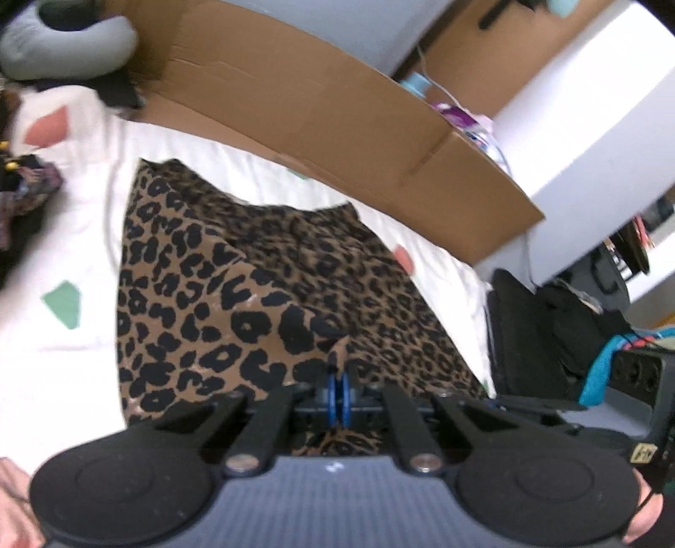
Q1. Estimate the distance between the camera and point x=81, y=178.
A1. Roughly 24.9 centimetres from the viewpoint.

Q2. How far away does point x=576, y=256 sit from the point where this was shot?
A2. Depth: 50.2 centimetres.

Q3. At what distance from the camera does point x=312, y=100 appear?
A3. It's 42.6 centimetres away.

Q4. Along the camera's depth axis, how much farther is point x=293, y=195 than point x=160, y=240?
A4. Depth difference is 19.7 centimetres.

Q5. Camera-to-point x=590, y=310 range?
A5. Its depth is about 59.1 centimetres.

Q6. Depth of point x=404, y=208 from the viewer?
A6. It's 53.6 centimetres away.

